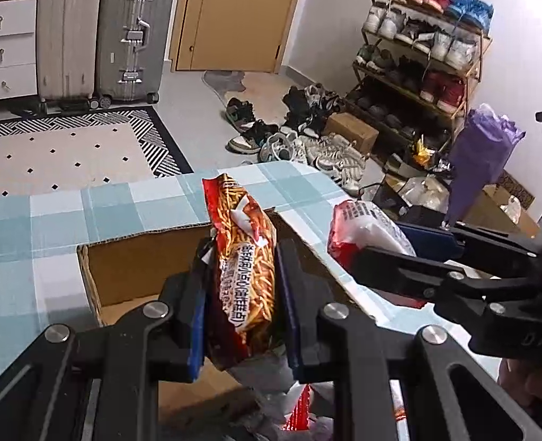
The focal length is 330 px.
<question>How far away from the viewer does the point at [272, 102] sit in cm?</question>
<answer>Approximately 217 centimeters.</answer>
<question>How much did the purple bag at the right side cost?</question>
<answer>The photo doesn't show what the purple bag cost, so I can't tell.</answer>
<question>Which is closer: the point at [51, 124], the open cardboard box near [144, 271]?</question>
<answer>The open cardboard box near [144, 271].</answer>
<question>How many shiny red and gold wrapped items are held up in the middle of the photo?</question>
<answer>One</answer>
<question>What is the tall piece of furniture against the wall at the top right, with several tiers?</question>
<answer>A shoe rack</answer>
